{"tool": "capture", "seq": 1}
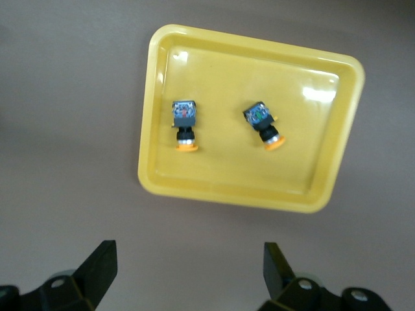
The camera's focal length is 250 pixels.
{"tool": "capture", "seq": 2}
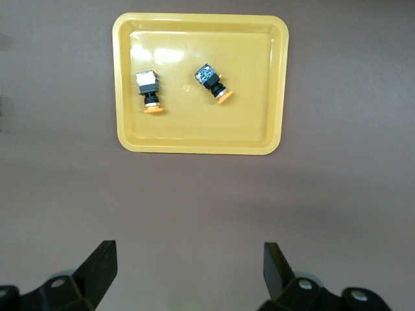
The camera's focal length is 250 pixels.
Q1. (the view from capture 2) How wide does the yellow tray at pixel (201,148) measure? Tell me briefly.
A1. The span of the yellow tray at pixel (201,148) from edge to edge is 33.8 cm.

